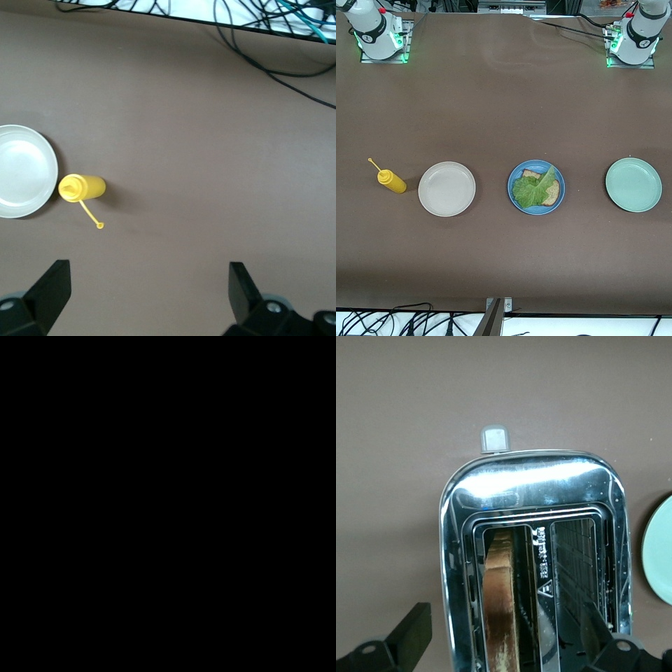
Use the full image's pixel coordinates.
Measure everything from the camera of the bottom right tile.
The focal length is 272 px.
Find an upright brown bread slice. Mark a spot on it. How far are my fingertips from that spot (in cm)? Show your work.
Where the fingertips would meet: pixel (506, 609), depth: about 16.4 cm
Upright brown bread slice: pixel (500, 609), depth: about 16.4 cm
Forward = object depth - fingertip depth = 16.4 - 16.4 = 0.0 cm
Right of the fingertips: about -0.4 cm
Down from the fingertips: about 0.0 cm
Straight-line distance = sqrt(forward^2 + right^2 + down^2) = sqrt(0.0^2 + (-0.4)^2 + 0.0^2) = 0.4 cm
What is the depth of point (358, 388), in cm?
34.2
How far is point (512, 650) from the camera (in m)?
0.164
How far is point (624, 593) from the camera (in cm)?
22.6
